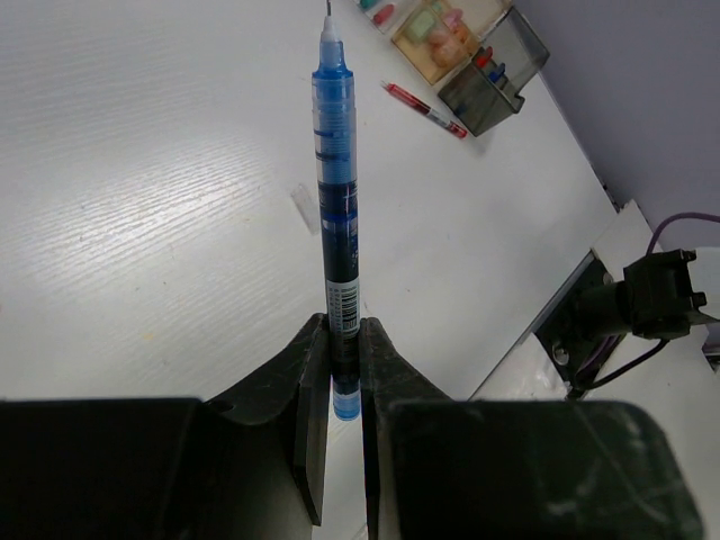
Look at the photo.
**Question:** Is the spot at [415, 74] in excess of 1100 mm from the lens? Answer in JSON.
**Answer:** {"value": false}

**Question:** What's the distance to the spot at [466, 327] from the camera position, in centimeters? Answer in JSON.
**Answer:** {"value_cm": 44.9}

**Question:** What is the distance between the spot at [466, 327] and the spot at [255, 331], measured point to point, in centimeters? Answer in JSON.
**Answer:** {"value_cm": 22.0}

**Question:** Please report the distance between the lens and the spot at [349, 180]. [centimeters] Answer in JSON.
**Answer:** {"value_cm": 10.4}

